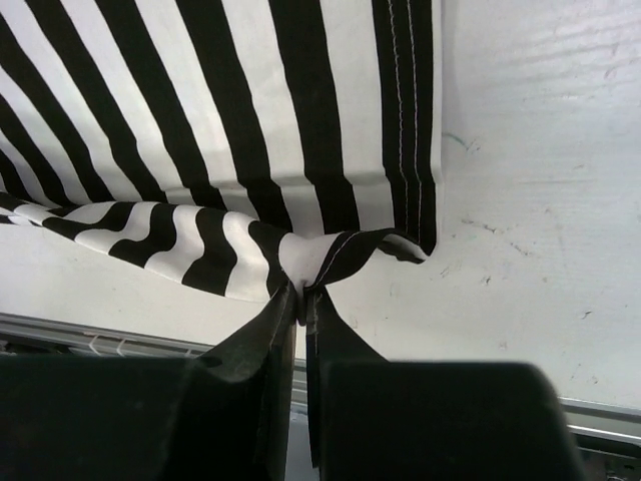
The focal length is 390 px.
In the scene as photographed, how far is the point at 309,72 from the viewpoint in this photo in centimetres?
15.6

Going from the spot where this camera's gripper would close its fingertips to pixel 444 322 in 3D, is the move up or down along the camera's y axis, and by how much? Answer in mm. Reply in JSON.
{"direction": "down", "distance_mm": 29}

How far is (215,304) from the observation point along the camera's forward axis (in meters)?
0.305

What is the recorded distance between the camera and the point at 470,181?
6.58 inches

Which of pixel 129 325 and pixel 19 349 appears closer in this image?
pixel 129 325

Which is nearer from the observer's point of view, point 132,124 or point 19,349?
point 132,124

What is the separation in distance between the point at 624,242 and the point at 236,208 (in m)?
0.187

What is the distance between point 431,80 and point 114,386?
14.5cm

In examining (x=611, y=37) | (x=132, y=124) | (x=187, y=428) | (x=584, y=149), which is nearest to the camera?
(x=187, y=428)

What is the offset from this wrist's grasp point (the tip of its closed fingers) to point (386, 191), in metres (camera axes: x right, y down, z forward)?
(0.037, -0.042, 0.034)

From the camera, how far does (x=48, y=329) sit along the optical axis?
48.2 cm

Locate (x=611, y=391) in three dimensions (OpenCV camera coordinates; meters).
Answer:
(0.175, 0.087, 0.233)

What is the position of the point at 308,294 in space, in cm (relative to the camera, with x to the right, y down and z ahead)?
(-0.4, 1.5, 12.7)

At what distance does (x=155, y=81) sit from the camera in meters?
0.180

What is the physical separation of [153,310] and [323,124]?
0.844 ft

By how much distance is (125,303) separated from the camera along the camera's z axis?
0.357 metres

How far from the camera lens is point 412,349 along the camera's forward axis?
266 mm

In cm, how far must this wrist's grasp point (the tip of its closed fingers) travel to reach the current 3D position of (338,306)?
11.2

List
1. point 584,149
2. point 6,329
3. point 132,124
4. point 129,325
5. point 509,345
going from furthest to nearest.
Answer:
point 6,329
point 129,325
point 509,345
point 132,124
point 584,149

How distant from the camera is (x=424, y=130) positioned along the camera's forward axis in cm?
15.5

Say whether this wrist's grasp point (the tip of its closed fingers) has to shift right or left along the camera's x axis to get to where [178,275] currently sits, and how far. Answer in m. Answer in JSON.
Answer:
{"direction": "left", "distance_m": 0.076}

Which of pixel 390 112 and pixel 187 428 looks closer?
pixel 187 428

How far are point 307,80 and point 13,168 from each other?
230 mm

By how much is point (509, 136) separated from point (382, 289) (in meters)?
0.113

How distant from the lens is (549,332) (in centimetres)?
21.4

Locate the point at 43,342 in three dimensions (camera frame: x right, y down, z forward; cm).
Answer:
(-36.1, 12.4, 50.5)

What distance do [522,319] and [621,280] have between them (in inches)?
2.03
